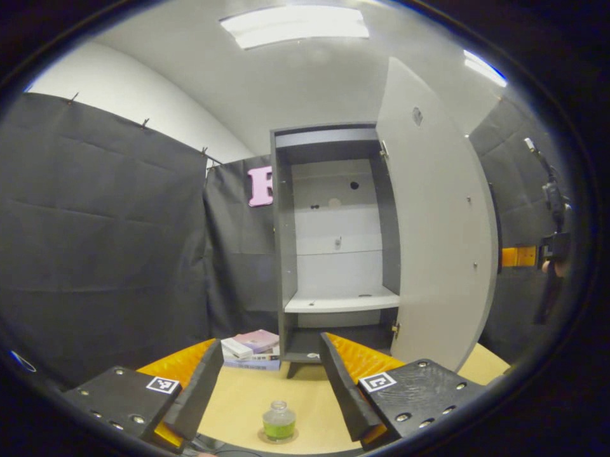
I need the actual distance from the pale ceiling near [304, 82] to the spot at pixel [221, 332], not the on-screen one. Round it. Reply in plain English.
roughly 2.8 meters
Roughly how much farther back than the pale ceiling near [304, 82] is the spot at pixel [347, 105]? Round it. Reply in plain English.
I'd say 0.4 meters.
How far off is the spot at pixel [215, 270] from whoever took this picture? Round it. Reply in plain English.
I'd estimate 1.2 meters.
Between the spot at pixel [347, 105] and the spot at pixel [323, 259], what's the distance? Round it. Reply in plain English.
Best guess: 2.4 meters.
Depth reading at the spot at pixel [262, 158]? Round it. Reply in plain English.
1.4 meters from the camera.
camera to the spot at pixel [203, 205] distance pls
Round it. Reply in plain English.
It's about 1.3 meters away.
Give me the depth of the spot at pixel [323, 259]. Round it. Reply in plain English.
That's 0.9 meters.
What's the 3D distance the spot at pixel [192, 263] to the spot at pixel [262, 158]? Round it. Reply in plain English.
1.0 meters
